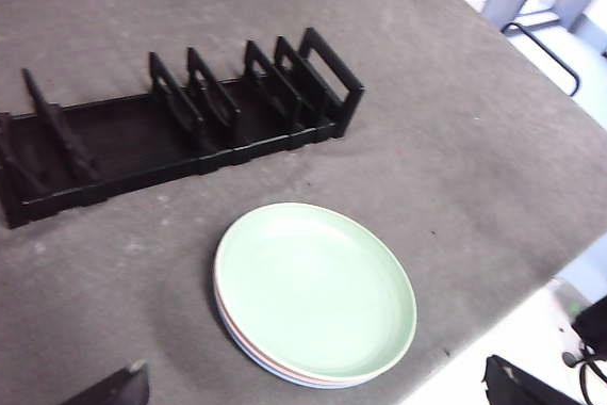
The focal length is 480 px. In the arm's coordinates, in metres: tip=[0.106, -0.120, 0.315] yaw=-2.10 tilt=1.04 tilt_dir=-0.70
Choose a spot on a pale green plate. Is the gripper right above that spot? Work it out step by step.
Pale green plate: pixel (313, 288)
Spot straight below the gripper: below the image
Offset right in the image ≈ 0.077 m
Offset up in the image ≈ 0.223 m
Image right, in the arm's axes = (cos(yaw), sin(yaw)) = (cos(-2.10), sin(-2.10)) = (-0.505, -0.863)
Image up, in the arm's axes = (-sin(yaw), cos(yaw)) = (0.863, -0.505)
Move = offset right × image right + offset up × image up = 0.077 × (-0.505, -0.863) + 0.223 × (0.863, -0.505) = (0.154, -0.179) m
Goal = tip + move = (0.106, -0.120) + (0.154, -0.179) = (0.260, -0.299) m
Distance to move = √(0.154² + (-0.179)²) = 0.236 m
Lined up (within 0.02 m)? 0.236 ≥ 0.02, so no
